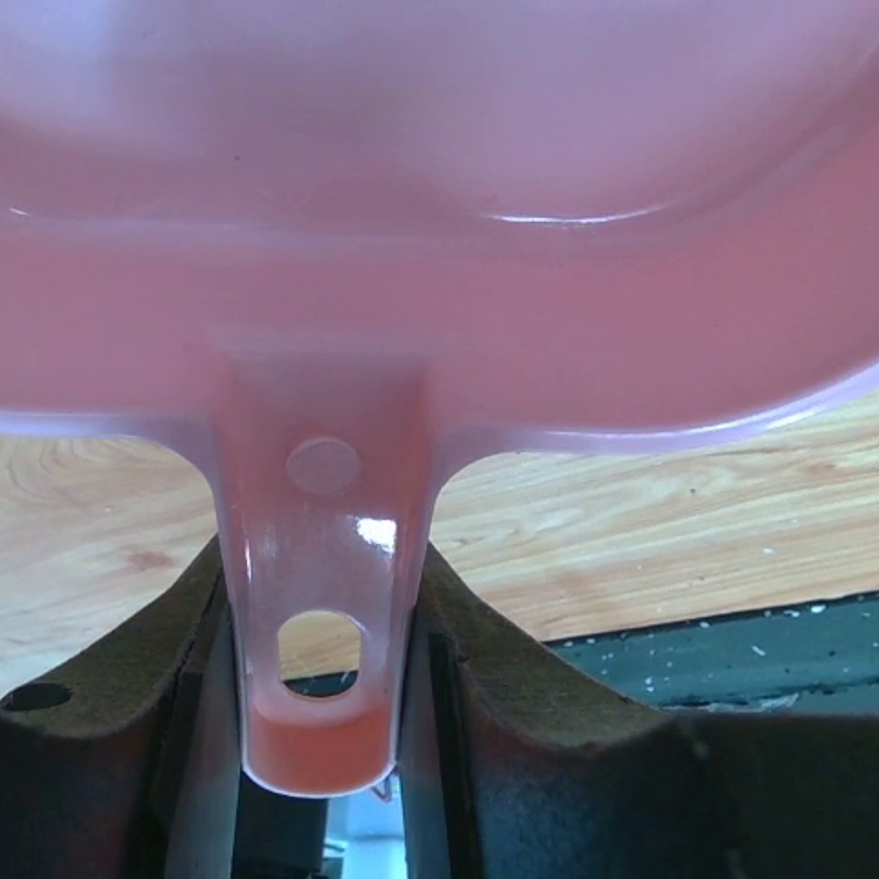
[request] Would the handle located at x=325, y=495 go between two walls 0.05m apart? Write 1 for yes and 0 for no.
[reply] 1
